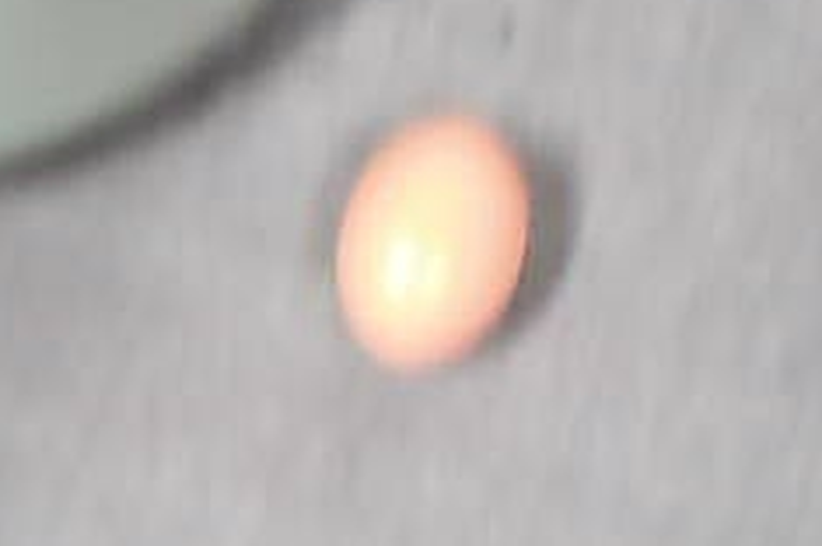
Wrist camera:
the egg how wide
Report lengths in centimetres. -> 4.4 cm
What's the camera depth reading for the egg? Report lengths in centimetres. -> 34.9 cm
